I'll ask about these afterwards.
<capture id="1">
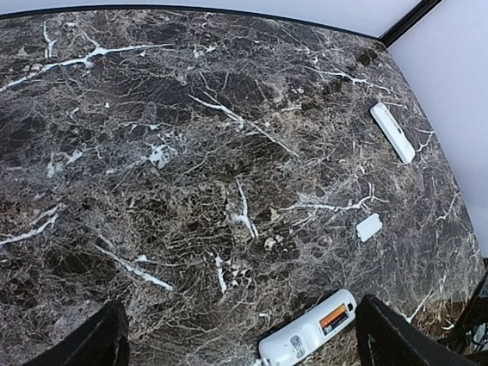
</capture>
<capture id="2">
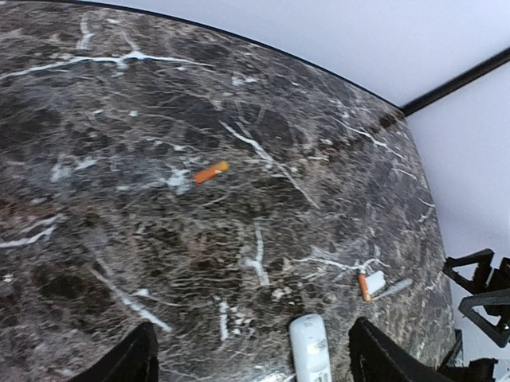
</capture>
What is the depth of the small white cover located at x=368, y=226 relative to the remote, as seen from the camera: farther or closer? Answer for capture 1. farther
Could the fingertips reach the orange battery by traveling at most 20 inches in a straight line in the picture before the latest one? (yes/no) yes
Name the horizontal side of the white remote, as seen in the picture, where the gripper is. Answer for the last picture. left
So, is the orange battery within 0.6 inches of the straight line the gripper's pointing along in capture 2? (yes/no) no
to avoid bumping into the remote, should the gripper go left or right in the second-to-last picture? left
